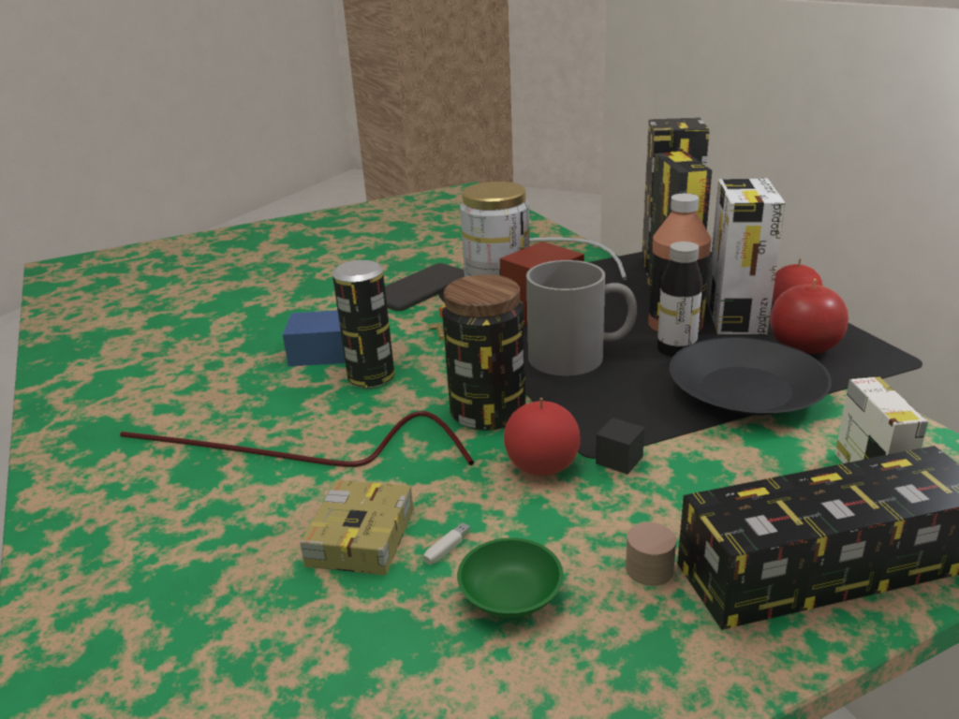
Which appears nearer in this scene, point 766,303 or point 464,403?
point 464,403

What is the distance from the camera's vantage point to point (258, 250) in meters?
1.293

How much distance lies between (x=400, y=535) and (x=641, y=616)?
202 millimetres

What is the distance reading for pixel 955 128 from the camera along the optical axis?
0.993 m

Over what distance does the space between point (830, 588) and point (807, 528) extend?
0.180 feet

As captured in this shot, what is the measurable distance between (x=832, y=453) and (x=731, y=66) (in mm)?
815

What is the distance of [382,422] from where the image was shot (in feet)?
2.672

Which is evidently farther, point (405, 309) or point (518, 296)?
point (405, 309)

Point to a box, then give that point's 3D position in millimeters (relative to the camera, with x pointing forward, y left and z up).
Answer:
(358, 527), at (630, 96, -133)

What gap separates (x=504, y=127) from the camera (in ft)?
9.533

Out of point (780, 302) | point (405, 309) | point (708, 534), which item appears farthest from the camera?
point (405, 309)

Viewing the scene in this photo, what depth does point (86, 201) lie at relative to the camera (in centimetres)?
345.5

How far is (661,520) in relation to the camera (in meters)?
0.659

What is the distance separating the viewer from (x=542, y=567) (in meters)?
0.603

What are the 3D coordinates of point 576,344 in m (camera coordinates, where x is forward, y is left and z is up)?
(0.861, -0.105, 0.016)

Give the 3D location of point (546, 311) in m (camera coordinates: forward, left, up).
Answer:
(0.849, -0.071, 0.051)

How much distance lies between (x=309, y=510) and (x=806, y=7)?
100.0cm

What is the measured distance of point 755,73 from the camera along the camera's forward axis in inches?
49.85
